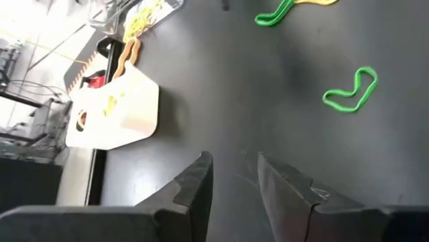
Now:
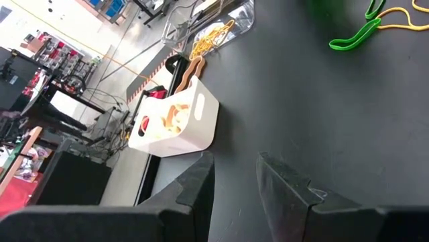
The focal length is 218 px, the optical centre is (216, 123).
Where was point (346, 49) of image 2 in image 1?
[271, 24]
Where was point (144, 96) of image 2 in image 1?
[85, 83]
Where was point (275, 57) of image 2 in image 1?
[208, 35]
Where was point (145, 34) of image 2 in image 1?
[75, 10]
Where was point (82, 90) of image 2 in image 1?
[4, 83]
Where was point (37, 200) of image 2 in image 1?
out of view
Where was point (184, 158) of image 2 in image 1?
[132, 149]
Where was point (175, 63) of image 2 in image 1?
[108, 47]
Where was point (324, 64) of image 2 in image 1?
[252, 40]
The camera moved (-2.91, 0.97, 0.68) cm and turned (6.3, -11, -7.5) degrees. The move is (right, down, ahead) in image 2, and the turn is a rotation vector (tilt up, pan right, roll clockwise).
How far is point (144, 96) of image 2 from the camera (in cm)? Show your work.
In image 1: (85, 83)
Lens distortion: small
Without the rotation = (85, 83) rotated by (-6.3, 11, 7.5) degrees = (142, 97)
Disparity in x = 142 - 144 = -2 px, too small to triangulate
Estimated depth ≈ 191.2 cm
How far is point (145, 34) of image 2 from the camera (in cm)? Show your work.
In image 1: (75, 10)
Lens distortion: small
Without the rotation = (75, 10) rotated by (-6.3, 11, 7.5) degrees = (145, 35)
Disparity in y = 35 - 34 = 1 px, too small to triangulate
Estimated depth ≈ 445.0 cm
